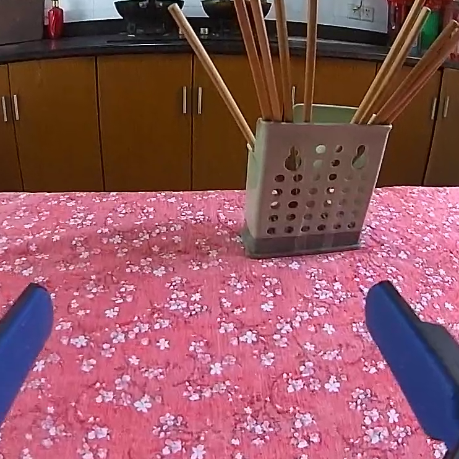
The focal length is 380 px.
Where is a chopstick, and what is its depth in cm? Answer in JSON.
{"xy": [204, 59], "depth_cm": 29.0}
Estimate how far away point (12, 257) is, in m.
0.353
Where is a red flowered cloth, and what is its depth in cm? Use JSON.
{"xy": [211, 413], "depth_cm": 21.5}
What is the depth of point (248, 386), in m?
0.236
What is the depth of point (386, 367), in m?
0.243
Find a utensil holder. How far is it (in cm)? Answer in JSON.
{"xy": [310, 176], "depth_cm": 35.1}
